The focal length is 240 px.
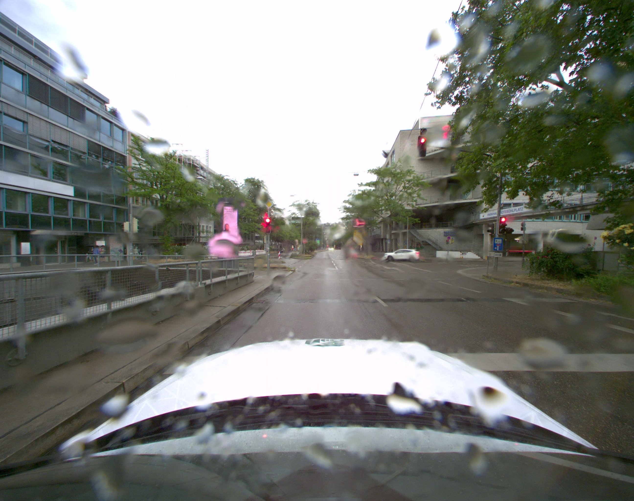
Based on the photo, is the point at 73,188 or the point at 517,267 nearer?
the point at 517,267

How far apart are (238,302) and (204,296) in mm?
868

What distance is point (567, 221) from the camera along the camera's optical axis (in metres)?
33.1

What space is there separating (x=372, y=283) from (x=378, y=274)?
4.04m

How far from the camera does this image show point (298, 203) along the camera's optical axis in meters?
47.0

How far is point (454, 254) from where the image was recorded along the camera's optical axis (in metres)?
36.0

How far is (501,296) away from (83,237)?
3396cm

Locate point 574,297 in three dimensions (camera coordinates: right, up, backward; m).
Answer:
(7.83, -1.46, -7.34)

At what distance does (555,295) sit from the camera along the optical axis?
7.65 m

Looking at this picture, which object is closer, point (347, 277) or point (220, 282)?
point (220, 282)

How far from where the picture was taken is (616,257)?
7.19 meters

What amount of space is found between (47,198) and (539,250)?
3685cm

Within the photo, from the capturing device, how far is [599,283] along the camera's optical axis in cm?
731

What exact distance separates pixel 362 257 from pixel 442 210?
20.0m

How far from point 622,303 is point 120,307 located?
11.7 metres

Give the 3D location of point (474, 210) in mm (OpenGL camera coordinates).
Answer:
(24133, 6000, -37316)

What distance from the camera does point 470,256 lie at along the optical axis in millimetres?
34702

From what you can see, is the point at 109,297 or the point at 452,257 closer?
the point at 109,297

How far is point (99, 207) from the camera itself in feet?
82.2

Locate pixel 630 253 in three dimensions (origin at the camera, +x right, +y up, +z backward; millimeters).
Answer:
(9269, -114, -7115)

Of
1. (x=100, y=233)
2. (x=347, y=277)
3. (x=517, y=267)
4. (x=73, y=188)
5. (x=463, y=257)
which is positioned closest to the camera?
(x=347, y=277)

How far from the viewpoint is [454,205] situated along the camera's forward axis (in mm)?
40145

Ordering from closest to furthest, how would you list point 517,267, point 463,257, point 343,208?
point 517,267
point 463,257
point 343,208
